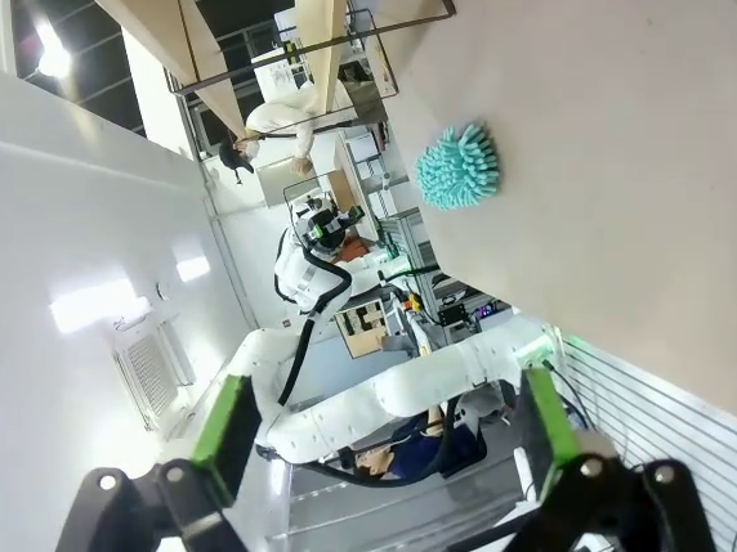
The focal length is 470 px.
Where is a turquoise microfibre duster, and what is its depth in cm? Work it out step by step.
Position in the image: (456, 169)
Edges: (450, 127), (464, 206)
Span in pixels = √((464 − 450)² + (206 − 127)²) = 80 px
Real span ≈ 11.7 cm
Depth = focal length × real span / span in pixels = 470 × 11.7 / 80 = 68.7 cm
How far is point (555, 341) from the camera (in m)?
0.902
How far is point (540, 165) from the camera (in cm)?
47.9
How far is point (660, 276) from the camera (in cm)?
33.5
